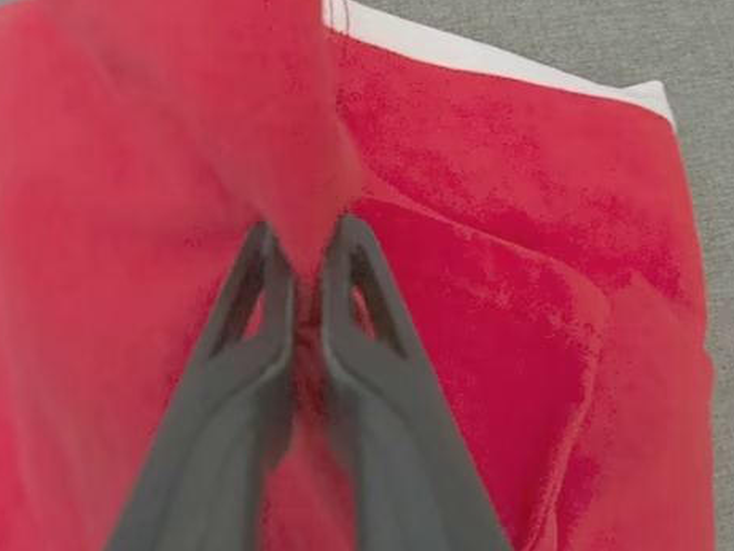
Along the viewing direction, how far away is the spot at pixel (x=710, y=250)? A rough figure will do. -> about 27 cm
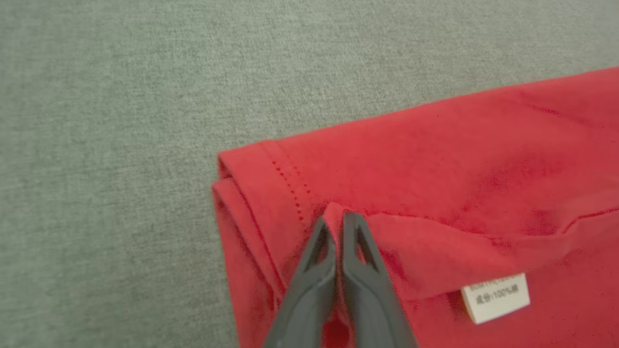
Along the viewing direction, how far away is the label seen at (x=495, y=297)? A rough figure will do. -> about 10 cm
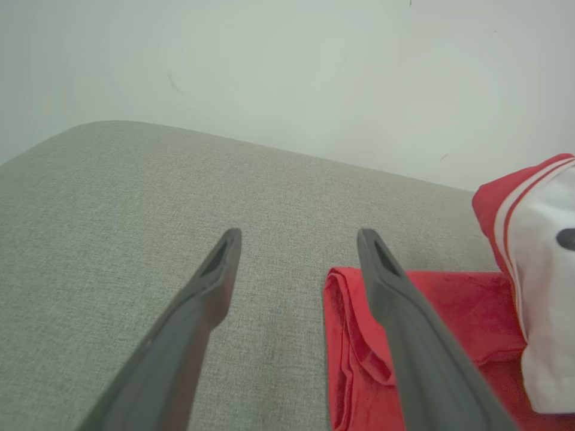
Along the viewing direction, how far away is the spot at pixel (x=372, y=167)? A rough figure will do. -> about 61 cm
